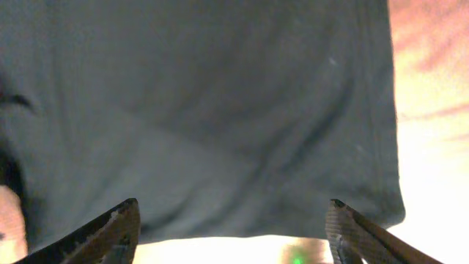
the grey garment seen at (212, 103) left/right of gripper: left
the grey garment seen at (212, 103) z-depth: 23.4 cm
